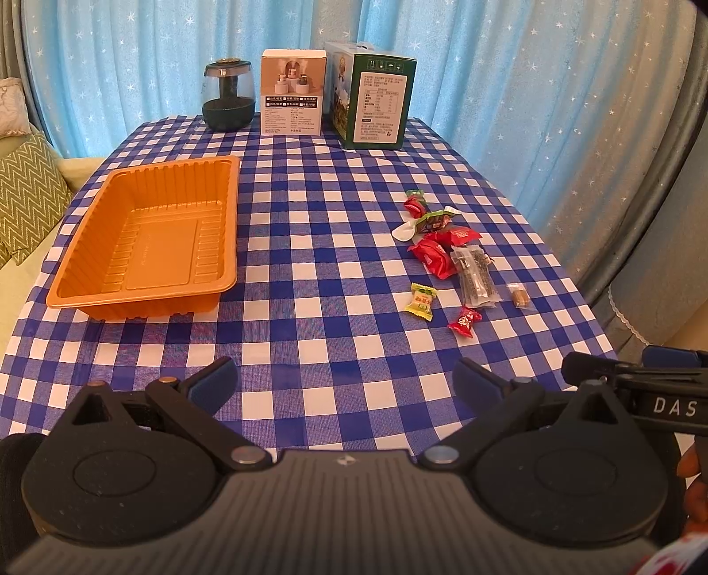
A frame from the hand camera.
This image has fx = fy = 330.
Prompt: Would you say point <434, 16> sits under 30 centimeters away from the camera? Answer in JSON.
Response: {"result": false}

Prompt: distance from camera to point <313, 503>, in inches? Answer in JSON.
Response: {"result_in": 1.8}

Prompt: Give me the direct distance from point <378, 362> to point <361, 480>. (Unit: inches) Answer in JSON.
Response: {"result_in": 10.6}

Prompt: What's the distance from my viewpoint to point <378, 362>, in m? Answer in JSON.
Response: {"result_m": 0.318}

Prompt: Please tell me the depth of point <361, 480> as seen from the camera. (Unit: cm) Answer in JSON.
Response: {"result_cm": 5.3}

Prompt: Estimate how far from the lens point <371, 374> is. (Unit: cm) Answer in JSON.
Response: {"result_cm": 30.8}

